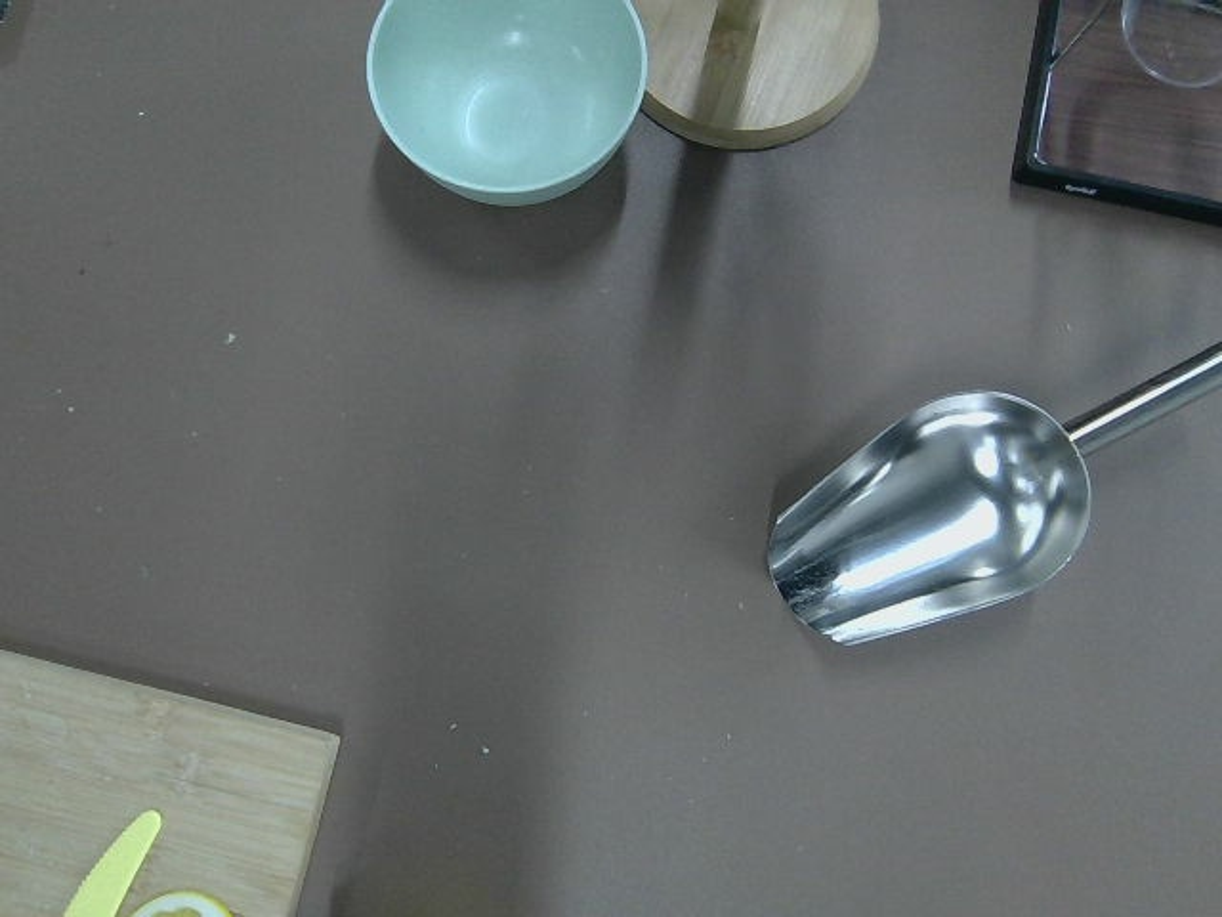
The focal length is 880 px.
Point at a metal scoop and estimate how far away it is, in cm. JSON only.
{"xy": [961, 511], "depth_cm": 41.6}
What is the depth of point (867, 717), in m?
0.43
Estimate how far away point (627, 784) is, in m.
0.43
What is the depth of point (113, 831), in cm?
40.7
